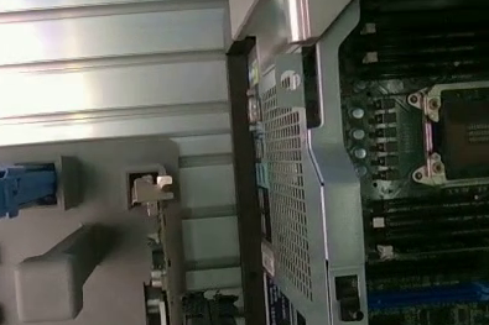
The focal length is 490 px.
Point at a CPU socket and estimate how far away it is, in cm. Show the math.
Pixel: (480, 125)
Opposite edges: (472, 83), (479, 182)
Size in the image = sqrt((479 - 472)**2 + (182 - 83)**2) = 99 px
Real size ~ 7.2 cm
Depth = focal length * real size / size in the image = 490 * 7.2 / 99 = 35.6 cm
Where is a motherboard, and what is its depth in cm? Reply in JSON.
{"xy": [461, 95], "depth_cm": 35.2}
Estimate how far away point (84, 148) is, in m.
0.369
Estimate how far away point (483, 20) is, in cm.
34.9
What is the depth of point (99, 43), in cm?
36.8
